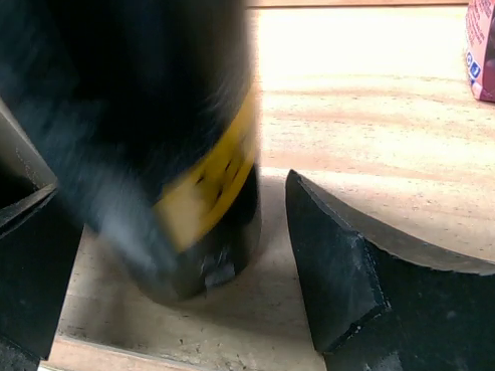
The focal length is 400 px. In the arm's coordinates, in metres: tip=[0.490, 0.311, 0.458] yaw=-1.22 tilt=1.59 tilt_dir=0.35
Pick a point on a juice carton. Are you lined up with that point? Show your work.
Juice carton: at (492, 25)
Going straight down, the gripper lands at: (191, 200)
Error right in the image ≈ 0.125 m
Error up in the image ≈ 0.050 m
Image right, in the arm's axes = (cos(yaw), sin(yaw)) = (cos(-1.22), sin(-1.22)) = (0.344, -0.939)
Image up, in the arm's axes = (-sin(yaw), cos(yaw)) = (0.939, 0.344)
Move = error right × image right + error up × image up = 0.125 × (0.344, -0.939) + 0.050 × (0.939, 0.344) = (0.090, -0.100) m
New position = tip + move = (0.490, 0.311) + (0.090, -0.100) = (0.580, 0.211) m
Length of the move = √(0.090² + (-0.100)²) = 0.135 m
Lined up (within 0.02 m)? 0.135 ≥ 0.02, so no
